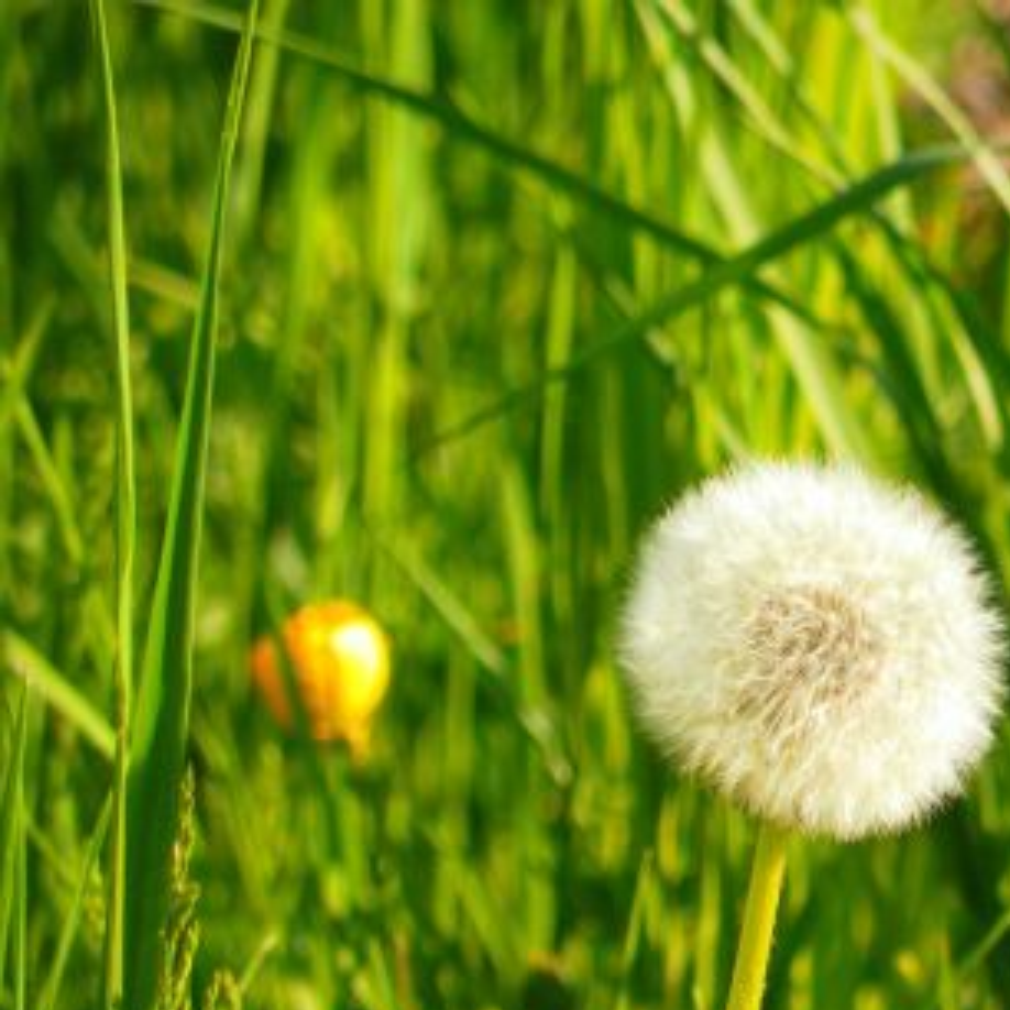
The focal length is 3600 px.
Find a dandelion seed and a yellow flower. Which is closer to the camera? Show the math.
Dandelion seed: at (816, 648), depth ≈ 39.9 cm
Yellow flower: at (328, 671), depth ≈ 54.8 cm
Comparison: 39.9 < 54.8
Closer: dandelion seed
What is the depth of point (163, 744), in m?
0.399
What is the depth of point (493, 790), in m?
0.632
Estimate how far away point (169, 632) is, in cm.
39.7
